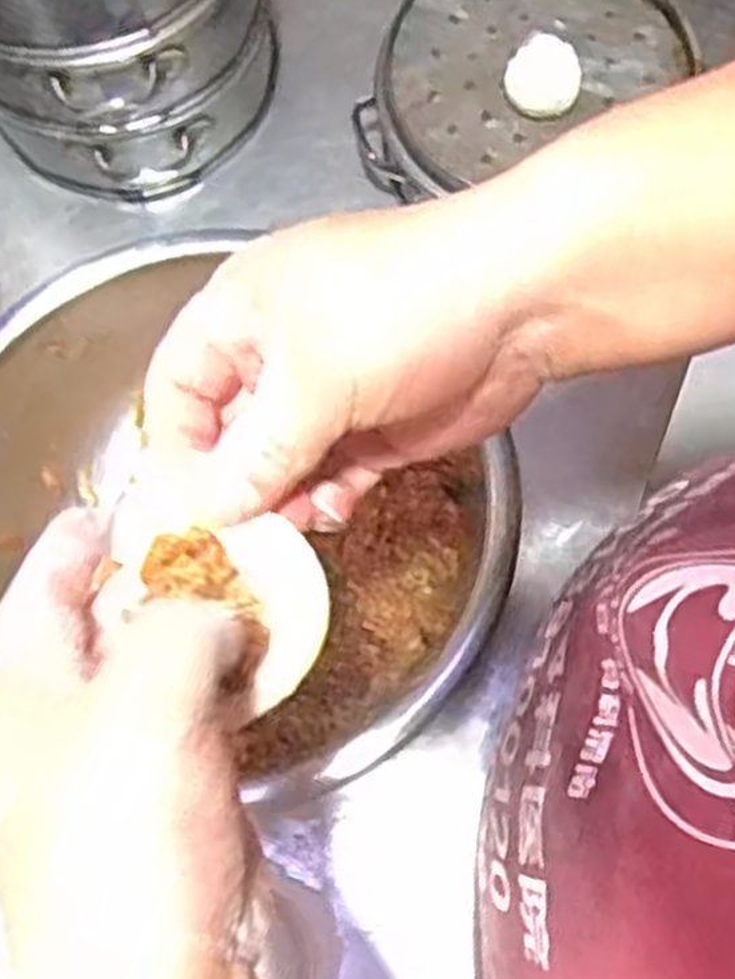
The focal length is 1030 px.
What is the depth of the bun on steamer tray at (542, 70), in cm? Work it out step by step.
Edge pixels: (542, 31), (542, 120)
Real span ~ 5.2 cm
Span in pixels = 120 - 31 = 89 px
Depth = focal length * real span / span in pixels = 1030 * 5.2 / 89 = 60.2 cm
